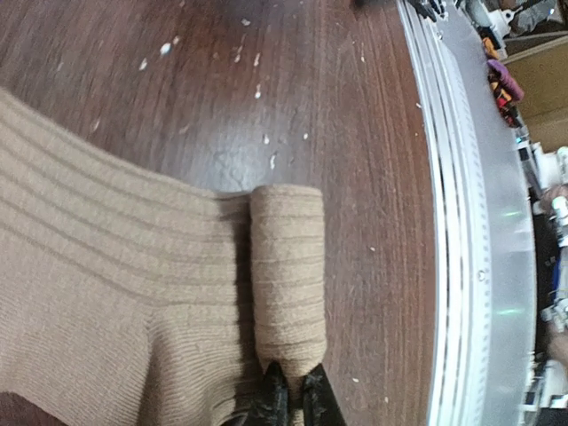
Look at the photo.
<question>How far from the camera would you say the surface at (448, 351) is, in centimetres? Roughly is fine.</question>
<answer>~19 centimetres</answer>
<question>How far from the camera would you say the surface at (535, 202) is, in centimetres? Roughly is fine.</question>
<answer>~69 centimetres</answer>
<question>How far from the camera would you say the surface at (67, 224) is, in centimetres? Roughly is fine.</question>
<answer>~7 centimetres</answer>
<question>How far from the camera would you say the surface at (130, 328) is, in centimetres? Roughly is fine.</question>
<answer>~7 centimetres</answer>
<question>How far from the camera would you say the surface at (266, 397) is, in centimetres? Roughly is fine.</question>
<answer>~7 centimetres</answer>
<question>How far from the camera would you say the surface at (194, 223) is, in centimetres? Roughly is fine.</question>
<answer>~9 centimetres</answer>
